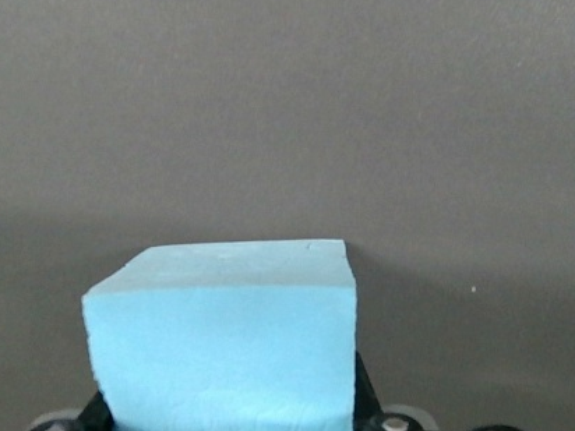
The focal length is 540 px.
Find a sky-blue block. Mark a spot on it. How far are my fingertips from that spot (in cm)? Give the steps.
Where the fingertips would meet: at (243, 401), depth ~ 16.4 cm
Sky-blue block: at (222, 343), depth ~ 12.0 cm
Forward = object depth - fingertip depth = 12.0 - 16.4 = -4.4 cm
Right of the fingertips ~ -0.2 cm
Down from the fingertips ~ -3.0 cm
Total distance = sqrt(forward**2 + right**2 + down**2) = sqrt((-4.4)**2 + (-0.2)**2 + (-3.0)**2) = 5.3 cm
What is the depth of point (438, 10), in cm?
16.8
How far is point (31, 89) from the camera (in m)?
0.179
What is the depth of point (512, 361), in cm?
18.0
